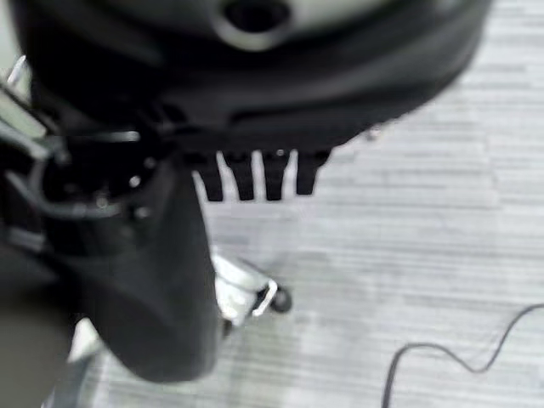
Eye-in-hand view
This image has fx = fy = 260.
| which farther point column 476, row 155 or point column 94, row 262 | Point column 476, row 155. |
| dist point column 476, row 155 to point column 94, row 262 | 83.4cm. |
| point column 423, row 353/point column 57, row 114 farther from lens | Point column 423, row 353. |
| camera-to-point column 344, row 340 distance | 55.7cm. |
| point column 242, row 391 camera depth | 56.4cm. |
